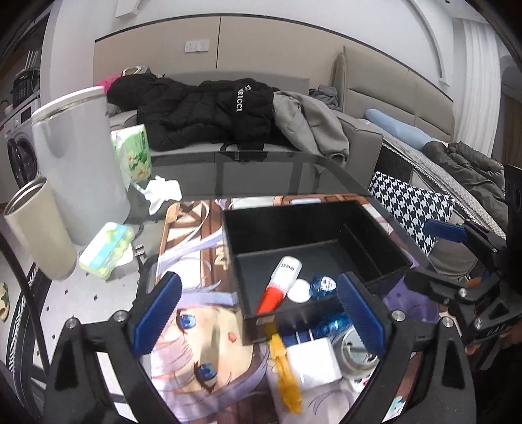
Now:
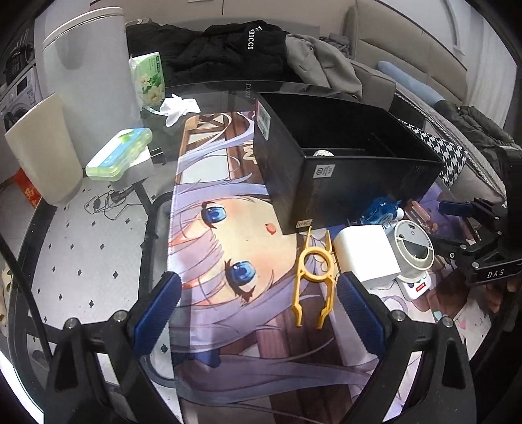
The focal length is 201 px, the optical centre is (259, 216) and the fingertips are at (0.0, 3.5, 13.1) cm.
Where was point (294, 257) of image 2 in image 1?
[249, 362]
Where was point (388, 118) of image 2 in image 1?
[360, 213]
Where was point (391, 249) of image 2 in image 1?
[336, 359]
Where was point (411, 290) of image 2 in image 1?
[357, 385]
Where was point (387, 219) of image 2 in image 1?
[338, 330]
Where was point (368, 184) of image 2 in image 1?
[323, 301]
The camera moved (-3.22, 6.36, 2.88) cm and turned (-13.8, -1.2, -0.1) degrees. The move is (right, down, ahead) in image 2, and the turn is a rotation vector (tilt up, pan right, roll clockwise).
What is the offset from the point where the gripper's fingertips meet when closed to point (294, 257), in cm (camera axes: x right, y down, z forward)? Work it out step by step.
Match in image 1: (249, 362)
Lens distortion: too large to triangulate
Depth ≈ 14.7 cm
Right of the camera = (x - centre x) × depth / focal length = (294 - 259) × 14.7 / 201 = 2.6 cm
Down from the camera = (y - centre y) × depth / focal length = (257 - 216) × 14.7 / 201 = 3.0 cm
From the fingertips = (right, down, depth) - fingertips = (2.6, 3.0, 14.7) - (0.0, 3.5, 13.1) = (2.6, -0.5, 1.6) cm
Would the fingertips close on that exact spot? no
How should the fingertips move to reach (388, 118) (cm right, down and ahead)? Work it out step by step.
Match in image 1: (360, 213)
Lens distortion: too large to triangulate
Depth ≈ 19.7 cm
Right of the camera ≈ 16.6 cm
Down from the camera ≈ -12.7 cm
From the fingertips = (right, down, depth) - fingertips = (16.6, -12.7, 19.7) - (0.0, 3.5, 13.1) = (16.6, -16.2, 6.6) cm
Would the fingertips close on that exact spot? no
